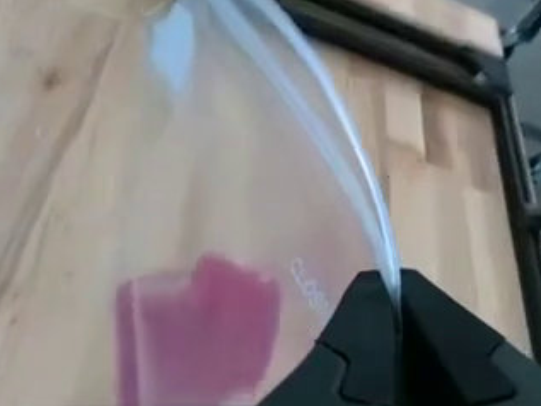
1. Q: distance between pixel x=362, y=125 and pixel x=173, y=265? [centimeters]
about 24 centimeters
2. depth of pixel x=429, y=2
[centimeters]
about 69 centimeters
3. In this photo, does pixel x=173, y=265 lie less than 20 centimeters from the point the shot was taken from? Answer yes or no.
no
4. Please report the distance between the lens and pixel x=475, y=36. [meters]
about 0.69 meters
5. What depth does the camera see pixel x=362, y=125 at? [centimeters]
about 53 centimeters
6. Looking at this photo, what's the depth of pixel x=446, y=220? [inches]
about 20 inches
